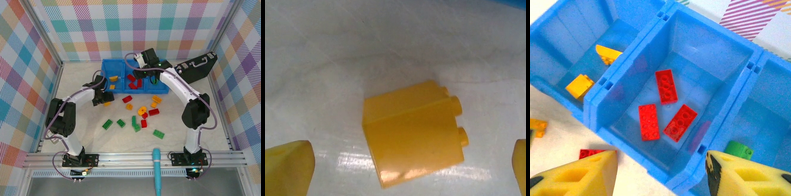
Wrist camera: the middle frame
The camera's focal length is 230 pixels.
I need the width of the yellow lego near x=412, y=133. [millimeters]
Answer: 38 millimeters
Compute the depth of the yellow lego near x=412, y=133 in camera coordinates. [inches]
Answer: 4 inches
